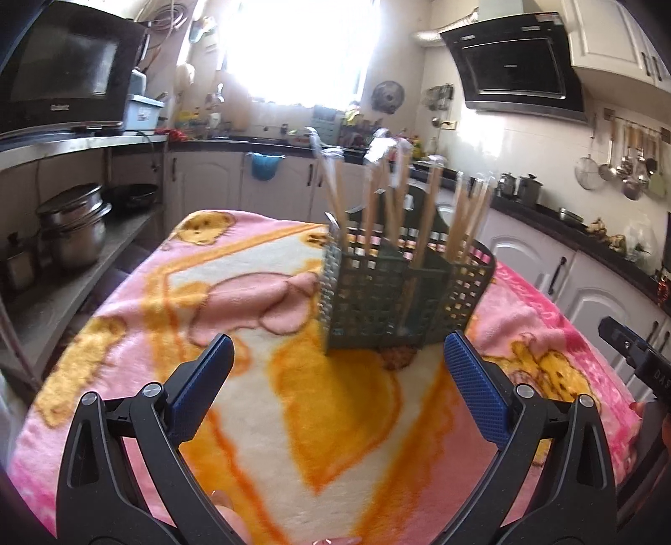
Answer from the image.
farther from viewpoint the utensil basket at 403,294 vs point 451,449: utensil basket at 403,294
line length the utensil basket at 403,294 to point 155,266 (mm): 351
depth of point 524,119 (mm): 1029
point 417,311-to-point 533,331 depth gap (mm): 59
distance from camera to point 453,184 (mm): 981
depth difference (point 218,89 farther than point 155,266) (mm): 830
est. distance point 453,184 to point 417,311 (mm): 930
